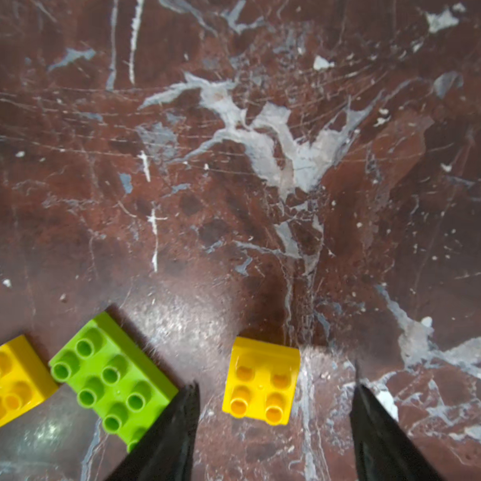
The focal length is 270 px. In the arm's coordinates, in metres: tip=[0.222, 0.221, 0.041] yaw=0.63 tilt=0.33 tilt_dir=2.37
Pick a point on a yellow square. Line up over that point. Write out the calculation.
Yellow square: at (263, 371)
Spot straight below the gripper: (278, 349)
Error right in the picture ≈ -0.006 m
Error up in the picture ≈ -0.008 m
Picture right, in the arm's axes = (cos(yaw), sin(yaw)) = (cos(0.63), sin(0.63)) = (0.808, 0.589)
Picture up, in the arm's axes = (-sin(yaw), cos(yaw)) = (-0.589, 0.808)
Move = error right * picture right + error up * picture up = -0.006 * (0.808, 0.589) + (-0.008) * (-0.589, 0.808) = (0.000, -0.010) m
New position = tip + move = (0.222, 0.221) + (0.000, -0.010) = (0.222, 0.211) m
Length of the move = sqrt(0.000^2 + (-0.010)^2) = 0.010 m
Lined up before the move (within 0.02 m)? 0.010 < 0.02, so yes
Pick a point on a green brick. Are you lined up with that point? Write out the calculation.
Green brick: at (100, 363)
Spot straight below the gripper: (278, 349)
Error right in the picture ≈ -0.083 m
Error up in the picture ≈ -0.008 m
Picture right, in the arm's axes = (cos(yaw), sin(yaw)) = (cos(0.63), sin(0.63)) = (0.808, 0.589)
Picture up, in the arm's axes = (-sin(yaw), cos(yaw)) = (-0.589, 0.808)
Move = error right * picture right + error up * picture up = -0.083 * (0.808, 0.589) + (-0.008) * (-0.589, 0.808) = (-0.062, -0.055) m
New position = tip + move = (0.222, 0.221) + (-0.062, -0.055) = (0.160, 0.166) m
Length of the move = sqrt((-0.062)^2 + (-0.055)^2) = 0.083 m
Lined up (within 0.02 m)? 0.083 >= 0.02, so no
